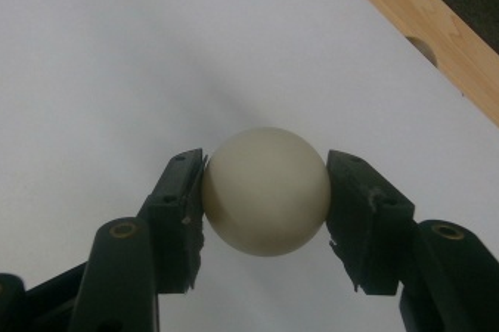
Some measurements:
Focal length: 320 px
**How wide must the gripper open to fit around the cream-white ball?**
3.6 cm

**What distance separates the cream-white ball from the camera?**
8.6 cm

